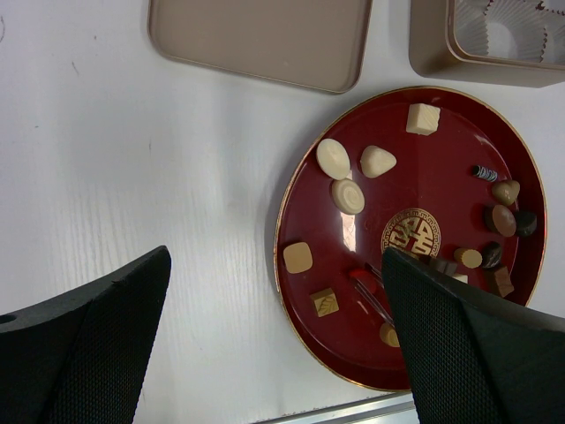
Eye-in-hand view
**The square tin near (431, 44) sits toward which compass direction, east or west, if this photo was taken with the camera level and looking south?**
west

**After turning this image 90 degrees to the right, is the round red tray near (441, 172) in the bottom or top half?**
bottom

